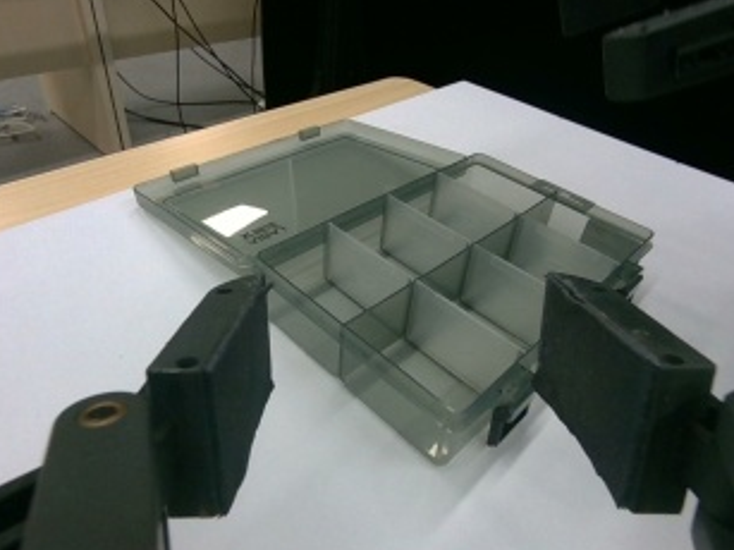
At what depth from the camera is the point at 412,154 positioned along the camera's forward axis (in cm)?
44.5

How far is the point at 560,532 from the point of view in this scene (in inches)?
8.08

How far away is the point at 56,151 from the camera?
1.685 m

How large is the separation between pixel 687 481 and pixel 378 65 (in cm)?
139.2

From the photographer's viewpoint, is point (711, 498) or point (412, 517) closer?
point (711, 498)

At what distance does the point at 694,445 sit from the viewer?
0.071m

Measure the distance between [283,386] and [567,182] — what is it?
31.2 cm

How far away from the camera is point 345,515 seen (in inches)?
7.96

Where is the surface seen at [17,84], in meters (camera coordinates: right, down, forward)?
(-1.370, -0.747, 2.006)

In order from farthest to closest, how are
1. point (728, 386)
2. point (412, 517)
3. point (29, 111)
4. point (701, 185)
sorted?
point (29, 111) → point (701, 185) → point (728, 386) → point (412, 517)

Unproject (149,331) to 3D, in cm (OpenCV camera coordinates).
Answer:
(-11.2, 2.9, 26.6)

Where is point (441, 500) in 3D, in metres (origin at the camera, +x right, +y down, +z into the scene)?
(0.030, 0.092, 0.210)

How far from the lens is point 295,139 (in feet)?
1.465

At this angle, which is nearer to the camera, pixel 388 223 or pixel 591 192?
pixel 388 223

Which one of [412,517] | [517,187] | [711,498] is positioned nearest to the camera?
[711,498]

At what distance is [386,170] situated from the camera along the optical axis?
0.419m

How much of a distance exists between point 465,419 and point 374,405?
0.175 feet

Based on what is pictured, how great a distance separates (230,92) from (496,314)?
6.956 ft

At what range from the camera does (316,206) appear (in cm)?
36.8

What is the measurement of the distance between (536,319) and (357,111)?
14.42 inches

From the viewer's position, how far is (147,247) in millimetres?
318

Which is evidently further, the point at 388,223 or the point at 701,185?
the point at 701,185

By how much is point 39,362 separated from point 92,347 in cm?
2.3
